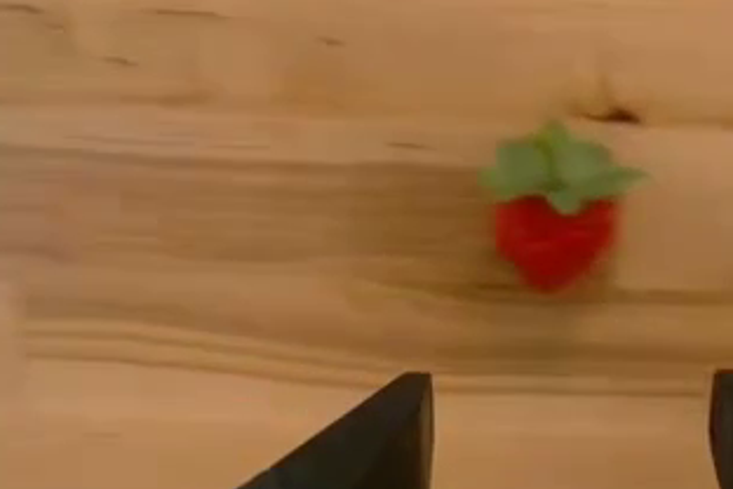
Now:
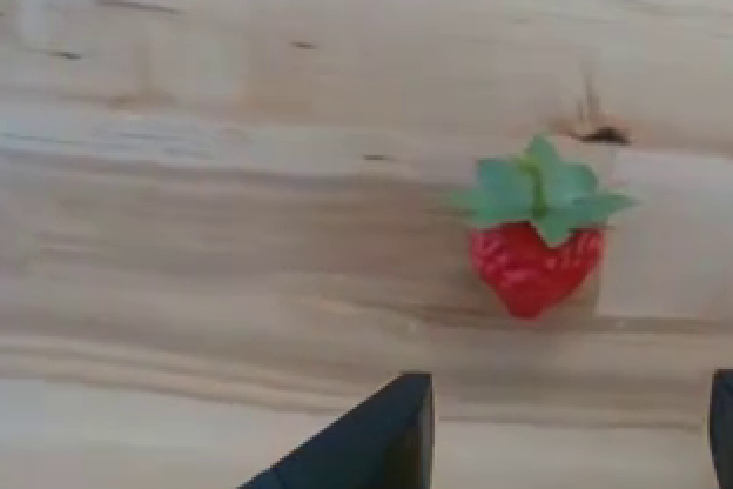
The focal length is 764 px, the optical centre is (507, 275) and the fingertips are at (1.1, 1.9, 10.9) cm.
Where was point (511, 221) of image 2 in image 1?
[528, 195]
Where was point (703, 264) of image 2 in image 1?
[717, 236]
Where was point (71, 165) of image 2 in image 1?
[129, 163]
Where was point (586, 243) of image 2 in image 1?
[599, 215]
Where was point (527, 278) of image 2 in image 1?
[545, 252]
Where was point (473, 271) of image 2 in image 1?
[496, 248]
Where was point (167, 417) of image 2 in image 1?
[219, 394]
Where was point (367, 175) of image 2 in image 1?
[398, 162]
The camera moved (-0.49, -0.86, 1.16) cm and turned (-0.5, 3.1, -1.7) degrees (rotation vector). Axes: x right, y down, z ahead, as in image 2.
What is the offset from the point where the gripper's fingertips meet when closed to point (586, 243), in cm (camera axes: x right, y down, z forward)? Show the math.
Match in image 1: (599, 215)
Lens distortion: small
Without the rotation = (599, 215) rotated by (0.5, -3.1, 1.7) degrees = (559, 211)
Shift in y = 211 - 243 = -32 px
Pixels from centre = 211 - 275 = -64 px
Depth = (focal length * move down - pixels from centre * move ahead) / shift = (764 * (-0.86) - (-64) * 1.16) / (-32) = (-657.04 - (-74.24)) / (-32) = -582.8 / (-32) = 18.2 cm
Right of the camera = (x - centre x) * depth / focal length = (586 - 507) * 18.2 / 764 = 1.9 cm
Down from the camera = (y - centre y) * depth / focal length = (243 - 275) * 18.2 / 764 = -0.8 cm
Offset = (right, down, depth) - fingertips = (1.9, -0.8, 18.2) - (1.1, 1.9, 10.9) = (0.8, -2.7, 7.3) cm
Is that point where the fingertips would close? no
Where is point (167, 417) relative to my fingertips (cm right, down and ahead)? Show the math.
Match in image 1: (219, 394)
Lens distortion: small
Without the rotation = (219, 394) rotated by (0.5, -3.1, 1.7) degrees = (168, 380)
Shift in y = 380 - 417 = -37 px
Pixels from centre = 380 - 275 = 105 px
Depth = (focal length * move down - pixels from centre * move ahead) / shift = (764 * (-0.86) - 105 * 1.16) / (-37) = (-657.04 - 121.8) / (-37) = -778.84 / (-37) = 21.0 cm
Right of the camera = (x - centre x) * depth / focal length = (167 - 507) * 21.0 / 764 = -9.3 cm
Down from the camera = (y - centre y) * depth / focal length = (417 - 275) * 21.0 / 764 = 3.9 cm
Offset = (right, down, depth) - fingertips = (-9.3, 3.9, 21.0) - (1.1, 1.9, 10.9) = (-10.4, 2.0, 10.1) cm
Is that point where the fingertips would close? no
